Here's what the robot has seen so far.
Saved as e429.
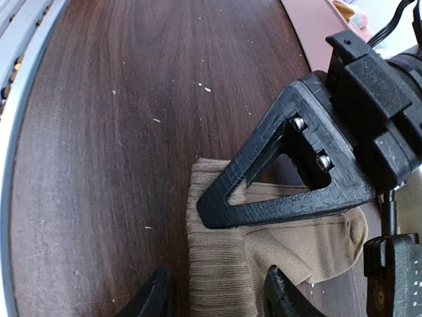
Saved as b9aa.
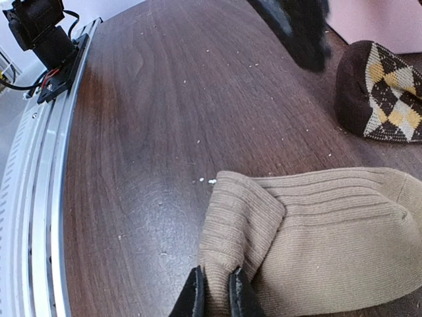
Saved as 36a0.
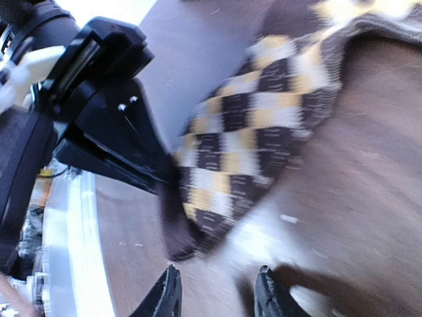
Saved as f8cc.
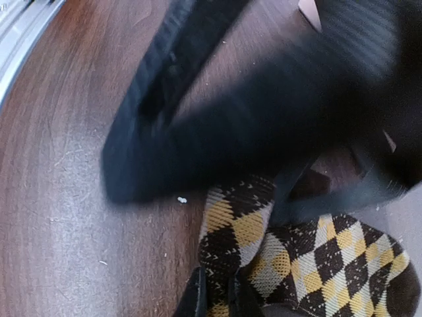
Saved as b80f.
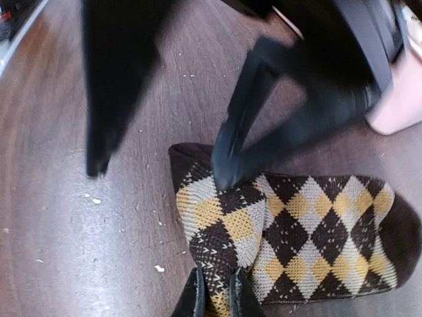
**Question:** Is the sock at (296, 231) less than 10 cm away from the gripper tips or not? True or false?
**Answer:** true

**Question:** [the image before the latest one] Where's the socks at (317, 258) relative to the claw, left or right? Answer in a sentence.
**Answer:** I'm going with right.

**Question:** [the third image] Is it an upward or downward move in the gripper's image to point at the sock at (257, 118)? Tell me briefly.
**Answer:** Needs to go up.

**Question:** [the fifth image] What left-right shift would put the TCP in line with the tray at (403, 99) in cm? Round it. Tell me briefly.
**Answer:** For the tray at (403, 99): 15 cm to the right.

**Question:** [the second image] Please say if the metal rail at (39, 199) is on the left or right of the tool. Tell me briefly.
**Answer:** My answer: left.

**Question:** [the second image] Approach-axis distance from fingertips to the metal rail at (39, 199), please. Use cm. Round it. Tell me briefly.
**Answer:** Roughly 7 cm ahead of the tips.

